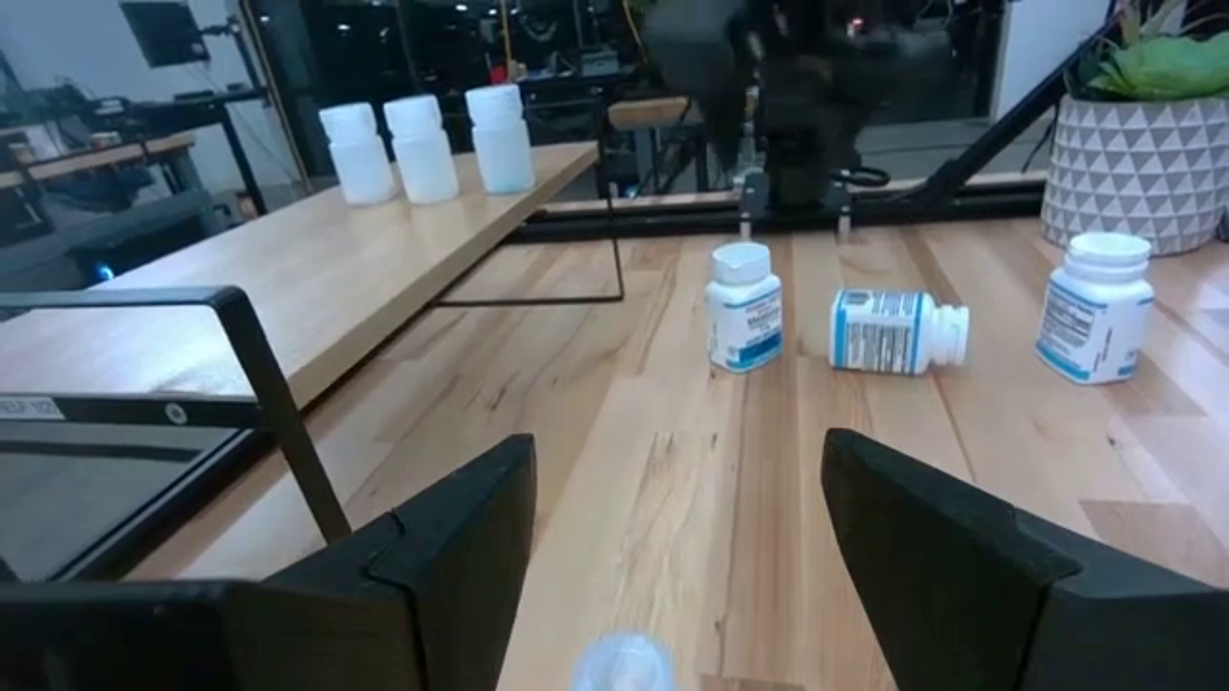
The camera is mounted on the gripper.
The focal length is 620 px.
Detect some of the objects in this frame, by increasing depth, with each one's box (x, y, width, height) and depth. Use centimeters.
- black metal frame: [0, 286, 351, 255]; 18.7 cm
- white pill bottle: [1035, 232, 119, 152]; 36.1 cm
- white pill bottle: [465, 84, 71, 110]; 37.3 cm
- white pill bottle: [384, 94, 75, 109]; 37.8 cm
- white pill bottle: [319, 104, 77, 101]; 40.2 cm
- white pill bottle: [830, 288, 140, 86]; 40.9 cm
- white pill bottle: [705, 242, 78, 130]; 42.6 cm
- green succulent plant: [1068, 0, 161, 102]; 49.1 cm
- patterned plant pot: [1043, 96, 186, 159]; 49.4 cm

